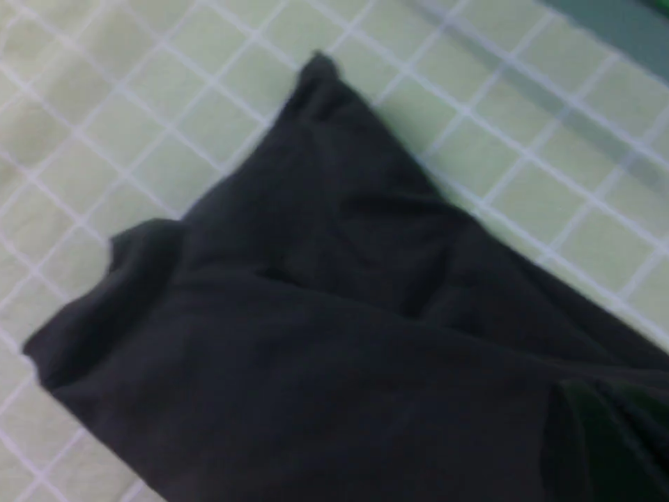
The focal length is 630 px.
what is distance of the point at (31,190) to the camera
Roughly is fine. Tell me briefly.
The depth is 0.41 m.
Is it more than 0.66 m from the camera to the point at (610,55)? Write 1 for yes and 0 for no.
0
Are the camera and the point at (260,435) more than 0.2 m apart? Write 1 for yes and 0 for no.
1
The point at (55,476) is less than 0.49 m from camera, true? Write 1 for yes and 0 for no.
1
